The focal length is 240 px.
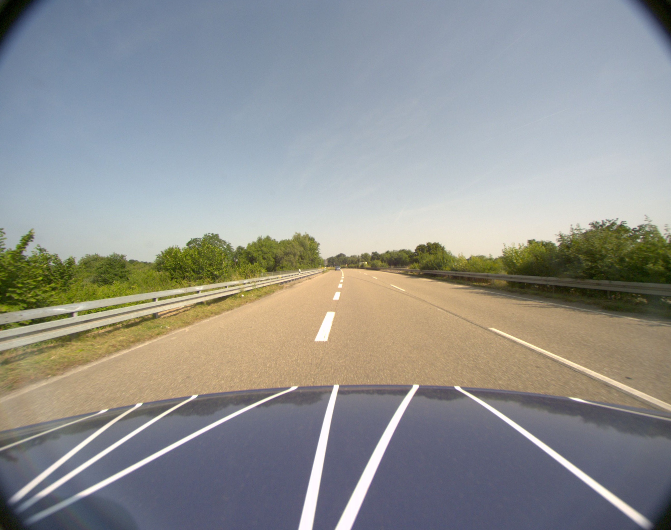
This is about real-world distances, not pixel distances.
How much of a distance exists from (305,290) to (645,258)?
14.8m

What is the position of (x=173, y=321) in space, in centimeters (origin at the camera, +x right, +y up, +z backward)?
(-515, -169, -744)

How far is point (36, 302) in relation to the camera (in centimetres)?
594

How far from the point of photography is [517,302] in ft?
30.1

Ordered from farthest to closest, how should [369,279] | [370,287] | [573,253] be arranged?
[369,279] → [370,287] → [573,253]

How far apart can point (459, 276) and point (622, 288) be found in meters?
10.0

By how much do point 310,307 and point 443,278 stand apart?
15663 millimetres

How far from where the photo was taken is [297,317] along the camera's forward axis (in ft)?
25.6

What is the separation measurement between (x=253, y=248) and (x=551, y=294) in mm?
58345

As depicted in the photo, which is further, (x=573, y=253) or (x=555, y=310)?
(x=573, y=253)

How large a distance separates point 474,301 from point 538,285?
283 cm

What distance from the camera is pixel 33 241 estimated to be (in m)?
5.82

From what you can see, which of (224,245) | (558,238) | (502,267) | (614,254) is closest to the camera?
(614,254)

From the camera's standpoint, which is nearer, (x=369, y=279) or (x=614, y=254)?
(x=614, y=254)

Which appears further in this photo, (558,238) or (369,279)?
(369,279)

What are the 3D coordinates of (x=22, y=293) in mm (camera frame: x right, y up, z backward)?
(-8665, -711, -6495)

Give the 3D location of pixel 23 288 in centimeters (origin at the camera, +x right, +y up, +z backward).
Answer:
(-753, -50, -566)

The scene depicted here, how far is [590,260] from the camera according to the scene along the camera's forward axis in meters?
7.96

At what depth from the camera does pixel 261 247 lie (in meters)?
61.4

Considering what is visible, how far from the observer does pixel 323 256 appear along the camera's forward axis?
2582 inches

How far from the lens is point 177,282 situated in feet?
42.4

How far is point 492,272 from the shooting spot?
14.6 metres

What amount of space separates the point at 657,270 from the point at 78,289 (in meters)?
16.9
